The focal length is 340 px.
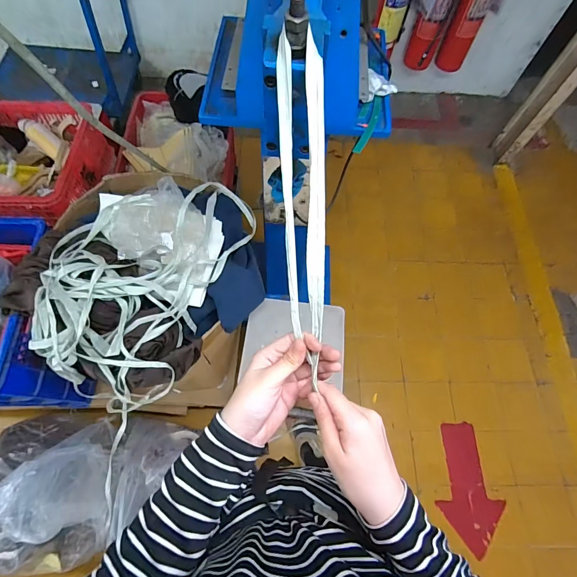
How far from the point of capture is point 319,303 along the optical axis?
0.336 metres

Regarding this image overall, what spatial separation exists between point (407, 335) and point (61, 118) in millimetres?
1507

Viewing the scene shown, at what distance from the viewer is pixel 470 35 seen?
164.4cm

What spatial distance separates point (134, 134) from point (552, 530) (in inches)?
84.40

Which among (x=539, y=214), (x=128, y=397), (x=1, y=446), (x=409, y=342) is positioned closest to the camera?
(x=128, y=397)

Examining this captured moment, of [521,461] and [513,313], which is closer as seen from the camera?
[521,461]

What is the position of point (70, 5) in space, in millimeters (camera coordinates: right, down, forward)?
(-1062, -1375, 1646)

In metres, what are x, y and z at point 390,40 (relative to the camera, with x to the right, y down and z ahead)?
(0.485, -1.183, 1.616)

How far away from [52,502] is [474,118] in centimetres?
259.7

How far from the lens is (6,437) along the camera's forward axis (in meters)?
1.033

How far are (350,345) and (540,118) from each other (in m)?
1.355

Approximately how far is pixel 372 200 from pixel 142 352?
136.6 centimetres

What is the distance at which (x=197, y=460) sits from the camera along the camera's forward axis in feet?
1.046

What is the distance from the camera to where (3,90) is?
1.647 meters

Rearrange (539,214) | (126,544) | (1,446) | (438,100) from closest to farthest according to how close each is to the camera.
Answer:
(126,544) → (1,446) → (539,214) → (438,100)

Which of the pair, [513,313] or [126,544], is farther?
[513,313]

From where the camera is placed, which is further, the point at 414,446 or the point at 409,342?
the point at 409,342

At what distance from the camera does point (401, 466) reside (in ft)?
4.261

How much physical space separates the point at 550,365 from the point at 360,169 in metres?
1.277

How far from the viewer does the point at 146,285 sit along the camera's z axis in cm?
77.2

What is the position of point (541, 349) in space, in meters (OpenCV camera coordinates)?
(1.124, 0.270, 1.502)

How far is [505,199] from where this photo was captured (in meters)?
1.742

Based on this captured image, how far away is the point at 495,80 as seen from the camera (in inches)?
74.60
